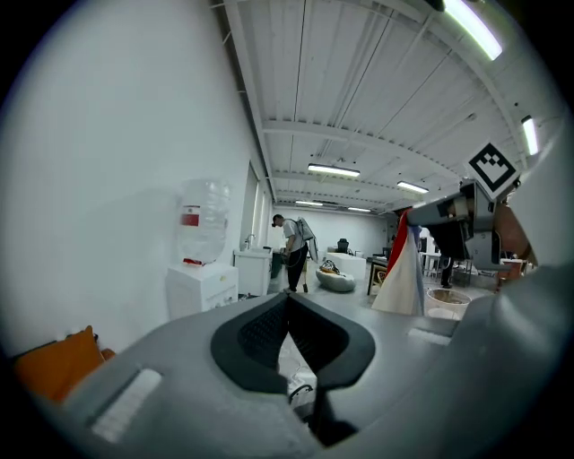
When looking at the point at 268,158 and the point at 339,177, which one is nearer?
the point at 268,158

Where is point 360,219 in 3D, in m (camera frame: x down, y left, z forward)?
(-0.292, -2.994, 4.942)

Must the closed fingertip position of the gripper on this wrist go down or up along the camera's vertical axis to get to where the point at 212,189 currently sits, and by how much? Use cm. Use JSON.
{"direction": "up", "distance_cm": 24.8}

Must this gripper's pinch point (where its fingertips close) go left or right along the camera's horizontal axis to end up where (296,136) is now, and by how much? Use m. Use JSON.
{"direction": "right", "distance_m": 0.200}

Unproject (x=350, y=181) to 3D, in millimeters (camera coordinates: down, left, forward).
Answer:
(-1363, -1960, 3746)

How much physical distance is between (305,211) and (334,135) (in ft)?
10.779

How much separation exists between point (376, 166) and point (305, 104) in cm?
232.4

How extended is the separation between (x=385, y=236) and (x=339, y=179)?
10.704 ft

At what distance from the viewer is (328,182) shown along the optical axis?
147.93 inches

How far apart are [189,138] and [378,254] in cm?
631.2

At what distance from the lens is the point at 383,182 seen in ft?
11.517

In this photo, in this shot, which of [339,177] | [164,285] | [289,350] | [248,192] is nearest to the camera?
[164,285]

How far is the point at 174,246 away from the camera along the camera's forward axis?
699 millimetres

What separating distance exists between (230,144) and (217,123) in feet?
1.119

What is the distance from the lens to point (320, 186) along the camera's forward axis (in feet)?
14.170

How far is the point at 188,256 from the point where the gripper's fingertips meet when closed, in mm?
696

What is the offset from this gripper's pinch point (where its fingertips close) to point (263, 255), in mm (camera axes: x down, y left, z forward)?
(329, 303, 1664)

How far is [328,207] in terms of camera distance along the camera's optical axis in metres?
4.971

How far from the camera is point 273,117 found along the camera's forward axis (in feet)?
6.005

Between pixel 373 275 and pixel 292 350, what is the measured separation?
1.809 m

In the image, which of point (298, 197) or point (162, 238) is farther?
point (298, 197)

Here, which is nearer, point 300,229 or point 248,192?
point 300,229

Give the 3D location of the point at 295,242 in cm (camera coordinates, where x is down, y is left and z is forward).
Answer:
(26.6, -17.0, 223.1)

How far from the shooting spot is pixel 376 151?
89.55 inches

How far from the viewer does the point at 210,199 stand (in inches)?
25.12

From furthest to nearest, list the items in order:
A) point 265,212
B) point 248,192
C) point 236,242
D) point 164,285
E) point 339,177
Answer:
point 265,212, point 339,177, point 248,192, point 236,242, point 164,285

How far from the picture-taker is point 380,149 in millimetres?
1931
